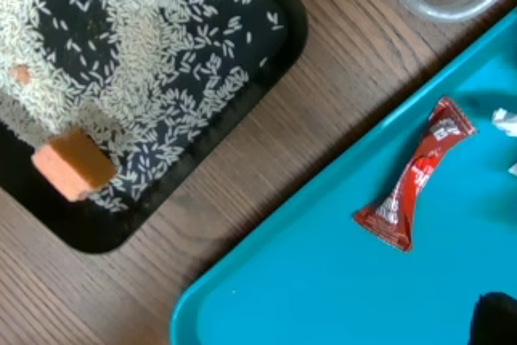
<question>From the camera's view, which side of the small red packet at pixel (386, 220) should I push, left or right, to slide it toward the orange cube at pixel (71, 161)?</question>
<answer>right</answer>
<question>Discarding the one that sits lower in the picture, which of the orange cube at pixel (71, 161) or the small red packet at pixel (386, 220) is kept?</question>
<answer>the orange cube</answer>
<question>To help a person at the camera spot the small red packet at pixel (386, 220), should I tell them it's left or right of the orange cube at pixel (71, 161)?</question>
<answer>right</answer>
